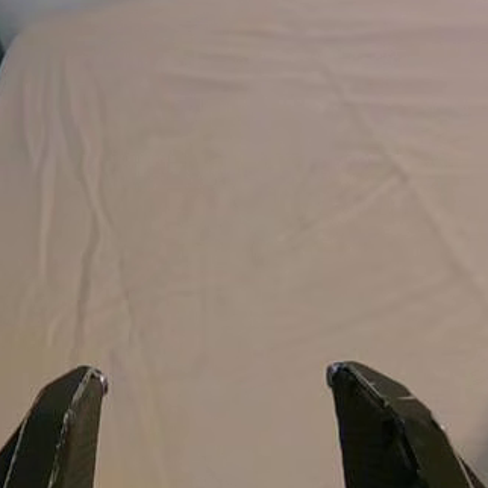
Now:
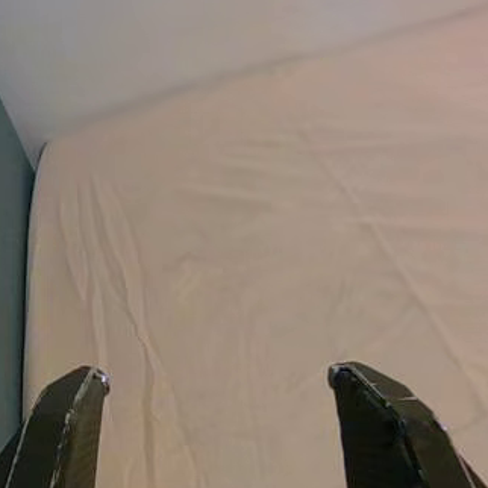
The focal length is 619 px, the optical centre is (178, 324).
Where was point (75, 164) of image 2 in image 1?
[47, 49]
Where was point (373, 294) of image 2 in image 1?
[353, 170]
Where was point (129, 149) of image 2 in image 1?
[107, 38]
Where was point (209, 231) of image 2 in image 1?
[183, 111]
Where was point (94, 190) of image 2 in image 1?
[65, 72]
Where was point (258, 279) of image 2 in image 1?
[230, 154]
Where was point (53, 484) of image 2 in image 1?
on the gripper
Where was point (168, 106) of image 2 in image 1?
[154, 3]
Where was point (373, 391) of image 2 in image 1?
on the gripper
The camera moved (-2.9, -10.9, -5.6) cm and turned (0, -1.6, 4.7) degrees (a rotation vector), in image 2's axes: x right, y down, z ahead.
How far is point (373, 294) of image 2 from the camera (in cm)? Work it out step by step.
In image 1: (353, 170)
Lens distortion: small
Corrected for the turn = (353, 170) rotated by (0, 1.6, -4.7) degrees = (358, 154)
Shift in y = 154 − 294 = -140 px
Pixels from centre = 154 − 324 = -170 px
Depth = (focal length × move down − pixels from centre × move ahead) / shift = (619 × (-10.9) − (-170) × (-5.6)) / (-140) = (-6747.1 − 952) / (-140) = -7699.1 / (-140) = 55.0 cm
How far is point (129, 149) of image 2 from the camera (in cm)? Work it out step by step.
In image 1: (107, 38)
Lens distortion: small
Corrected for the turn = (107, 38) rotated by (0, 1.6, -4.7) degrees = (101, 45)
Shift in y = 45 − 149 = -104 px
Pixels from centre = 45 − 324 = -279 px
Depth = (focal length × move down − pixels from centre × move ahead) / shift = (619 × (-10.9) − (-279) × (-5.6)) / (-104) = (-6747.1 − 1562.4) / (-104) = -8309.5 / (-104) = 79.9 cm
